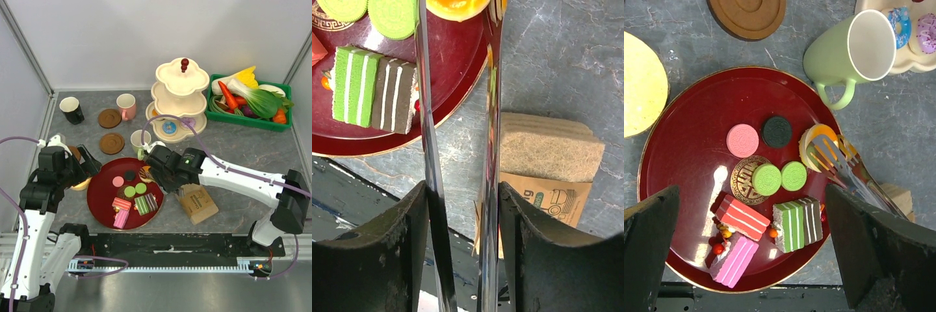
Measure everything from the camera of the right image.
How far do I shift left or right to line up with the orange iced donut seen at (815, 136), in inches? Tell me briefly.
3.4 inches right, roughly.

